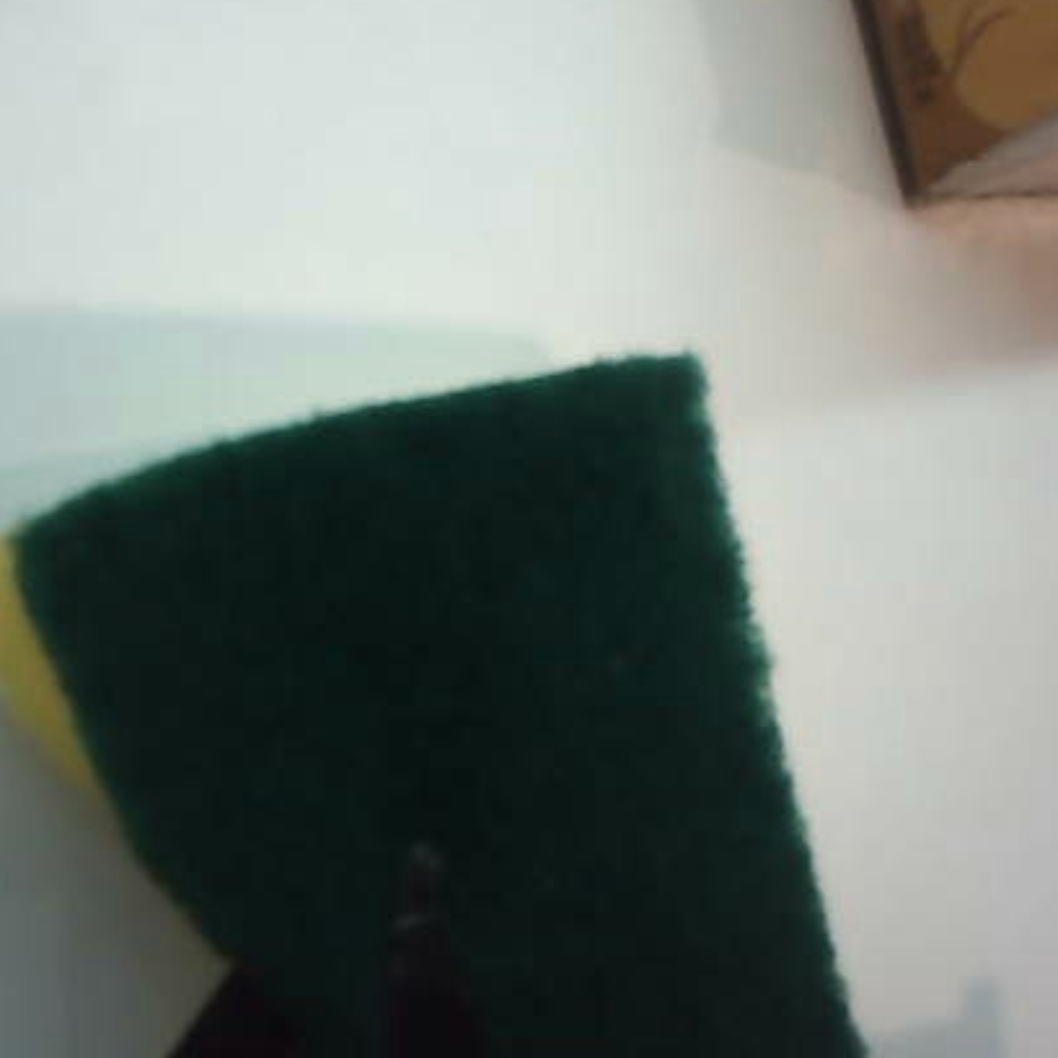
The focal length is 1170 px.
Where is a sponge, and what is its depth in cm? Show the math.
Location: (337, 642)
Edge pixels: (133, 844), (767, 694)
Span in pixels = sqrt((767 - 133)^2 + (844 - 694)^2) = 652 px
Actual span: about 5.9 cm
Distance from the camera = focal length * actual span / span in pixels = 1170 * 5.9 / 652 = 10.6 cm
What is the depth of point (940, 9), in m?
0.160
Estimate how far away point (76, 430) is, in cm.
12.1
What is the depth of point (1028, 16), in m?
0.149
